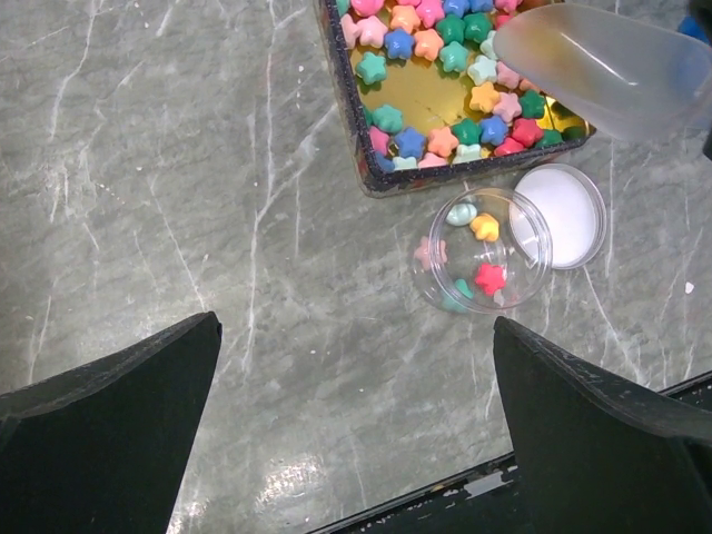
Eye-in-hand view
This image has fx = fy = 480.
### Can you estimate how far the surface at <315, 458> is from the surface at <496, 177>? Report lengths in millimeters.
roughly 254 millimetres

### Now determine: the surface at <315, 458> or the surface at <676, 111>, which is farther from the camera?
It's the surface at <315, 458>.

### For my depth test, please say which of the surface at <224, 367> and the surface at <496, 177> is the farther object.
The surface at <496, 177> is more distant.

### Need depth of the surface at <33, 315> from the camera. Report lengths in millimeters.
Roughly 315 millimetres from the viewpoint.

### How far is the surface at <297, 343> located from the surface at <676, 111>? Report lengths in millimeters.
It comes to 263 millimetres.

